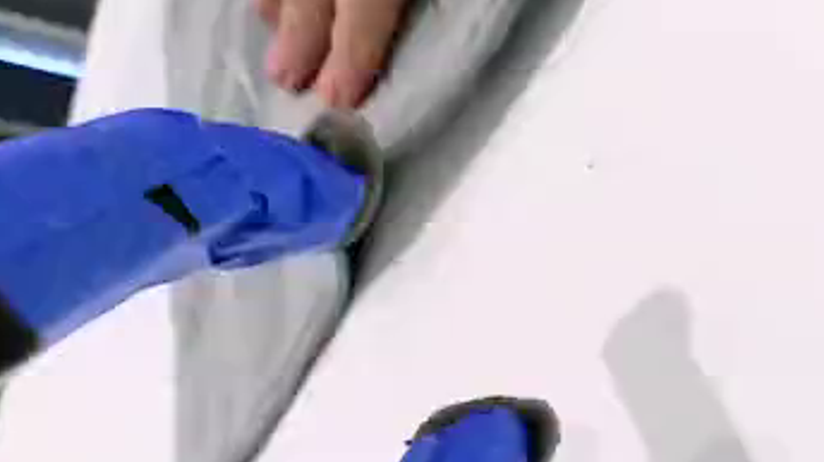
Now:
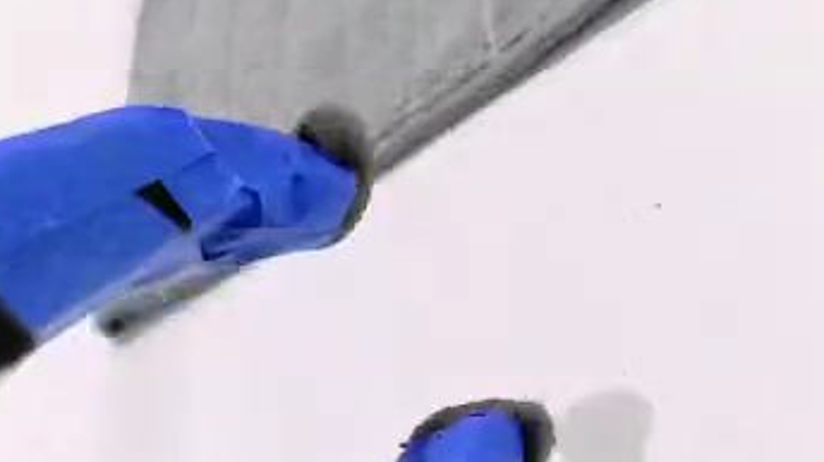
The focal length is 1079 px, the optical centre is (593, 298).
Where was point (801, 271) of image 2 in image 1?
[737, 154]
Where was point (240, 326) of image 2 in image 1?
out of view
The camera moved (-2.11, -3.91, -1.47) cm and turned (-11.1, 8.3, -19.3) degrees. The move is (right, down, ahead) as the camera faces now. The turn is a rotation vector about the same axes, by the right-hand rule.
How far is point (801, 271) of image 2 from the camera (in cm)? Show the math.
In image 1: (737, 154)
Lens distortion: small
With the camera's turn undone = (737, 154) rotated by (11.1, -8.3, 19.3) degrees = (661, -28)
Shift in y = -28 - 271 = -299 px
Pixels from centre = -28 - 298 = -326 px
Depth = (focal length * move down - pixels from centre * move ahead) / shift = (1079 * (-3.91) - (-326) * (-1.47)) / (-299) = (-4218.89 - 479.22) / (-299) = -4698.11 / (-299) = 15.7 cm
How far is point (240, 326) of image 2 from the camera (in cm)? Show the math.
In image 1: out of view, so can't triangulate
Depth by eye: about 25.7 cm
